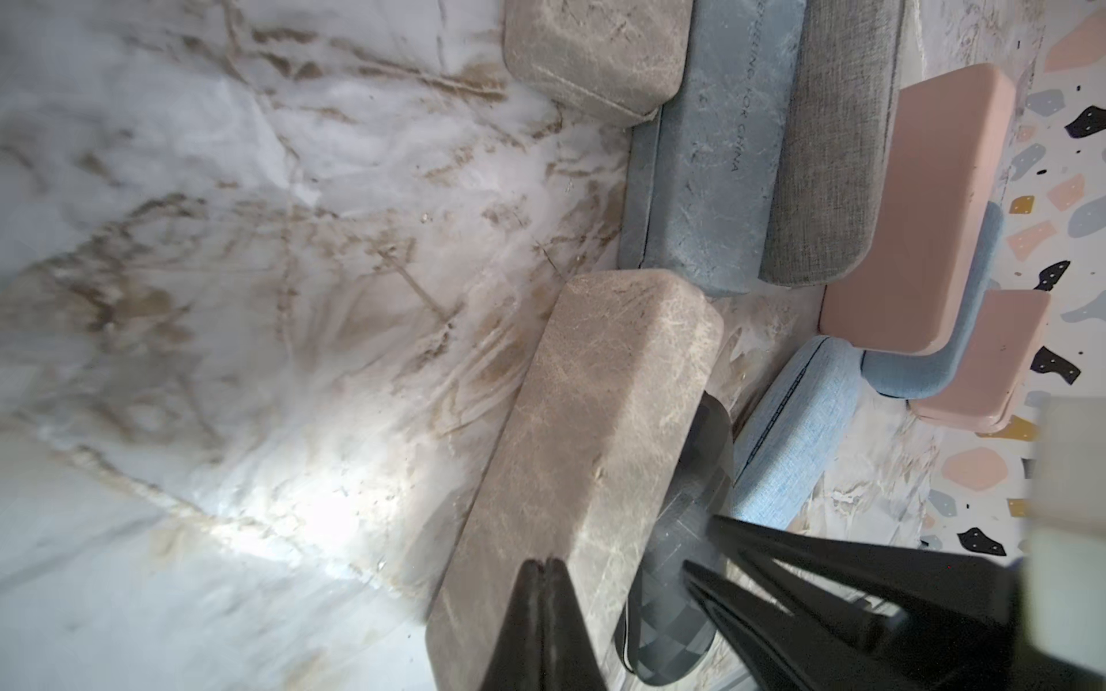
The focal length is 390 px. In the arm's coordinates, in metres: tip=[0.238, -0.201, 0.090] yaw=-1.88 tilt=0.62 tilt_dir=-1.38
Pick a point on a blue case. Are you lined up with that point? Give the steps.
Blue case: pixel (704, 154)
Going straight down, the gripper lands at: (448, 460)
Gap right in the image ≈ 0.101 m
Gap up in the image ≈ 0.114 m
Image right, in the arm's axes = (cos(yaw), sin(yaw)) = (cos(-1.88), sin(-1.88)) = (-0.304, -0.953)
Image up, in the arm's axes = (-sin(yaw), cos(yaw)) = (0.953, -0.304)
Move = gap right × image right + gap up × image up = 0.101 × (-0.304, -0.953) + 0.114 × (0.953, -0.304) = (0.078, -0.131) m
Goal = tip + move = (0.238, -0.201) + (0.078, -0.131) = (0.316, -0.332) m
Distance to move = √(0.078² + (-0.131)²) = 0.152 m
Lined up (within 0.02 m)? 0.152 ≥ 0.02, so no
